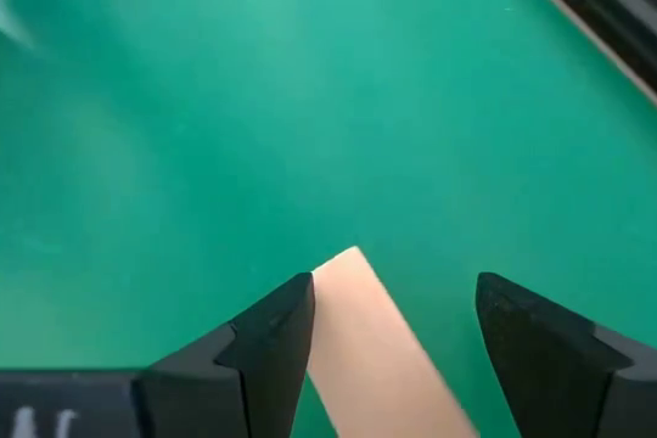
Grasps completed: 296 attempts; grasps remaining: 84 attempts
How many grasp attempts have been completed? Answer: 296 grasp attempts have been completed.
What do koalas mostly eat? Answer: Koalas mostly eat eucalyptus leaves.
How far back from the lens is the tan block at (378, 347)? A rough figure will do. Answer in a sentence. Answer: The camera depth at the tan block at (378, 347) is 122 millimeters.
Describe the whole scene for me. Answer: Two black gripper jaws reach in from the bottom over a smooth green surface. A flat-sided, pale peach piece lies between them, close to the left jaw. Part of a dark object with a light edge shows in the top right corner.
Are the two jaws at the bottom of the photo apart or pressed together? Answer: Apart, with a gap between them
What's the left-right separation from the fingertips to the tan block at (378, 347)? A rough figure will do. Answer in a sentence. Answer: The left/right displacement of the tan block at (378, 347) relative to the tool tip is 3 millimeters left.
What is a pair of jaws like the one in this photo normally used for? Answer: They are used for gripping objects so they can be picked up and moved.
